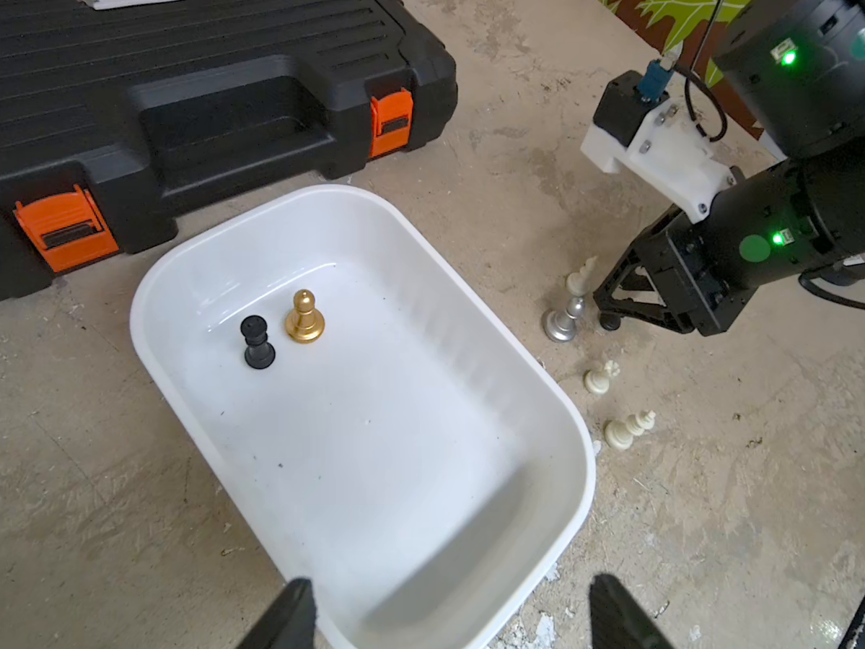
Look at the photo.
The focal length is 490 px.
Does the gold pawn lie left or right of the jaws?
The gold pawn? left.

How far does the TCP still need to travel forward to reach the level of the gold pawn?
22.2 cm forward.

